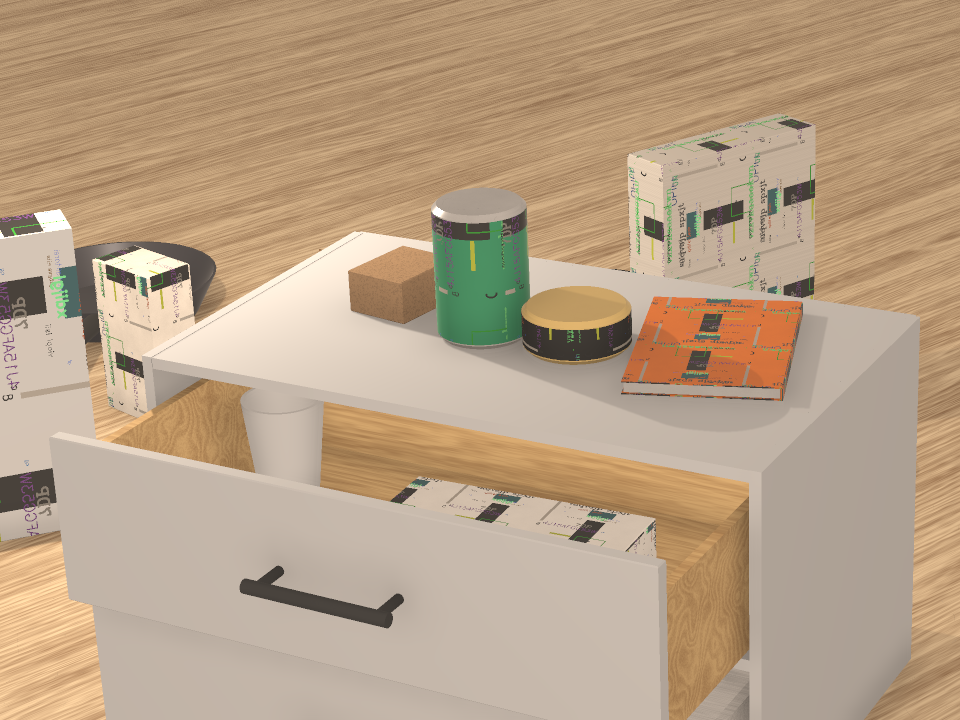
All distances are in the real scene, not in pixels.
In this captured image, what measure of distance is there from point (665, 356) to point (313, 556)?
317mm

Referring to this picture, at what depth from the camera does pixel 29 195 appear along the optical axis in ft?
10.683

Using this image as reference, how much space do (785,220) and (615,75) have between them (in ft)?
4.252

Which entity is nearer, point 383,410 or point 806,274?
point 383,410

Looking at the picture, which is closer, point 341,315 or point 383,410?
point 383,410

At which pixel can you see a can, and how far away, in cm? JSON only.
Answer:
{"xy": [480, 266], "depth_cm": 183.6}

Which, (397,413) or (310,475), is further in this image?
(310,475)

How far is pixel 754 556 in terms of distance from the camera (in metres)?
1.665

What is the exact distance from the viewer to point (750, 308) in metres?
1.892

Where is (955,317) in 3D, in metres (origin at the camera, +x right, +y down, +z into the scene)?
(0.534, -0.048, 2.700)

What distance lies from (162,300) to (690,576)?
101.1cm

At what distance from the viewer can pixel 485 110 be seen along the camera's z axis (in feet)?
11.581

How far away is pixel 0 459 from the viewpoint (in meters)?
2.253

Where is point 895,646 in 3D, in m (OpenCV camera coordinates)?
(0.339, 0.234, 1.962)

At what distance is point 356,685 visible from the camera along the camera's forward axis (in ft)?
5.731

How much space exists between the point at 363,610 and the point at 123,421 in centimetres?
95.0

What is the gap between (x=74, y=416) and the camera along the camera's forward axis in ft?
7.425

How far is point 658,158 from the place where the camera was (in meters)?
2.319
